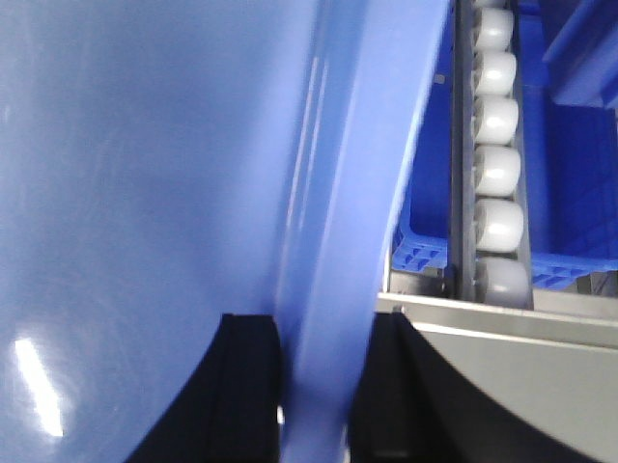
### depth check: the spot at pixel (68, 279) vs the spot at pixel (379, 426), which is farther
The spot at pixel (68, 279).

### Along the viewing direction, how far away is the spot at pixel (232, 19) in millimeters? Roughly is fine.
179 millimeters.

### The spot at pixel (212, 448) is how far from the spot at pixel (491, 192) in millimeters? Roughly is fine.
247 millimeters.

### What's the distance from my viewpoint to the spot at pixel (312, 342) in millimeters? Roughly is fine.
96 millimeters.

